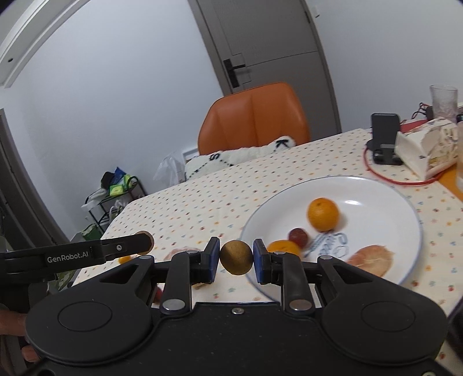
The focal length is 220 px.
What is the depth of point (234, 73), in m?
1.505
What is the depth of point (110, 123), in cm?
165.8
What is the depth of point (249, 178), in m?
0.472
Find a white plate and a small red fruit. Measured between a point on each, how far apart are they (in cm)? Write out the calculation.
White plate: pixel (376, 197), depth ≈ 24.0 cm
Small red fruit: pixel (299, 236), depth ≈ 24.0 cm
Offset in the image plane ≈ 11.8 cm
Depth offset = 24.0 − 24.0 = 0.0 cm
Total distance = √(offset in the image plane² + depth offset²) = √(11.8² + 0.0²) = 11.8 cm
